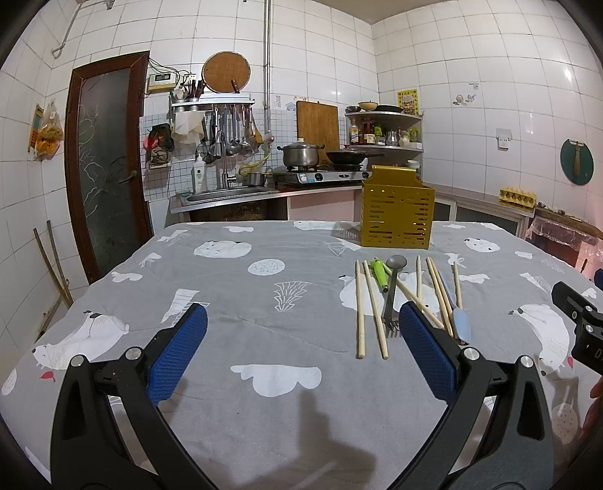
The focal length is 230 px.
**Question:** Where along the depth axis is the spot at (293, 393), counting from the camera?
Options: 0.03 meters | 0.16 meters | 0.07 meters | 0.02 meters
**Answer:** 0.16 meters

**Question:** For this image, determine the depth of the spot at (421, 348).
Options: 0.05 meters | 0.08 meters
**Answer:** 0.08 meters

**Question:** Guess how far the spot at (404, 424) is from the lens.
Options: 0.25 meters | 0.12 meters | 0.53 meters
**Answer:** 0.12 meters

**Question:** Can you tell how far the spot at (116, 250) is from the camera?
Options: 2.71 meters | 1.32 meters | 0.64 meters
**Answer:** 1.32 meters

**Question:** Estimate the camera's range to the spot at (306, 173).
Options: 1.36 meters | 2.03 meters | 0.91 meters
**Answer:** 1.36 meters

